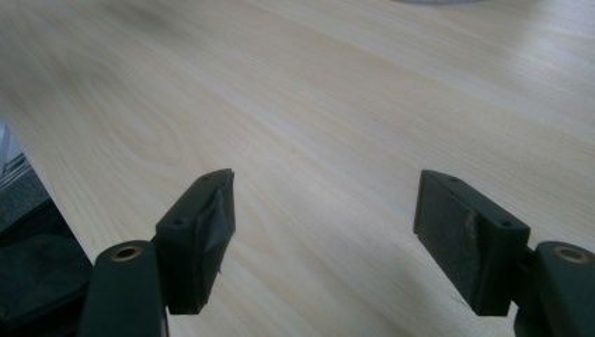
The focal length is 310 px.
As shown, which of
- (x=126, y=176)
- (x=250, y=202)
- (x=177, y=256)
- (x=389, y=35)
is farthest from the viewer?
(x=389, y=35)

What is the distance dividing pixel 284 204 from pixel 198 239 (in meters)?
0.082

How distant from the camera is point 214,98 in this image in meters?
0.194

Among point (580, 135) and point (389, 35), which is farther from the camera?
point (389, 35)

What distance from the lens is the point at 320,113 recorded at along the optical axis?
0.572ft

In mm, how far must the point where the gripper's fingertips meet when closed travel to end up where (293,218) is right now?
38

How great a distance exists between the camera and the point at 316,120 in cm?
17.2

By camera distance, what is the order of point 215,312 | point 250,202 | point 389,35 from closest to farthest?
point 215,312 < point 250,202 < point 389,35

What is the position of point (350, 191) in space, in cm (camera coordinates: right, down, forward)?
(2.6, 1.1, 14.7)

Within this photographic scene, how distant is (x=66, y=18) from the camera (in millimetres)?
282

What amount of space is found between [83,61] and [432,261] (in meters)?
0.284

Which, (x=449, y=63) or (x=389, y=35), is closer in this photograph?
(x=449, y=63)

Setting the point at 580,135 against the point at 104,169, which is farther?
the point at 104,169

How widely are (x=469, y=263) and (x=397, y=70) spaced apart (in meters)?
0.135

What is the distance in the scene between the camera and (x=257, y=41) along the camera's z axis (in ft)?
0.715

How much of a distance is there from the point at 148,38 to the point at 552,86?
0.274m

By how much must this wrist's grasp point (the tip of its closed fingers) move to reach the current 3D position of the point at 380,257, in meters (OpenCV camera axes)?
(0.027, 0.031, 0.017)

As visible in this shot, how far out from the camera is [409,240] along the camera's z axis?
0.131 m

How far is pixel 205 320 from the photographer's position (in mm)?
128

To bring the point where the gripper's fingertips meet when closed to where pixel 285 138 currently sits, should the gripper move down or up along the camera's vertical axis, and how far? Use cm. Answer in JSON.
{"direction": "up", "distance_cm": 2.3}

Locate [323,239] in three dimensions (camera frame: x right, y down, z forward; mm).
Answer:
(12, 32, 137)

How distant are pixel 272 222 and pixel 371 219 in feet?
0.150

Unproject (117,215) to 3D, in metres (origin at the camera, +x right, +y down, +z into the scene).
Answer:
(-0.096, 0.025, 0.162)

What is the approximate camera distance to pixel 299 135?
0.553 feet

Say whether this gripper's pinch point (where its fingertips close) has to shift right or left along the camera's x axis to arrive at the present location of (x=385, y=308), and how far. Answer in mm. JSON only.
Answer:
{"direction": "right", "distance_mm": 26}

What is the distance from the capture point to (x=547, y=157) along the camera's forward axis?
140 millimetres

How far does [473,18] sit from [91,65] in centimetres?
27.8
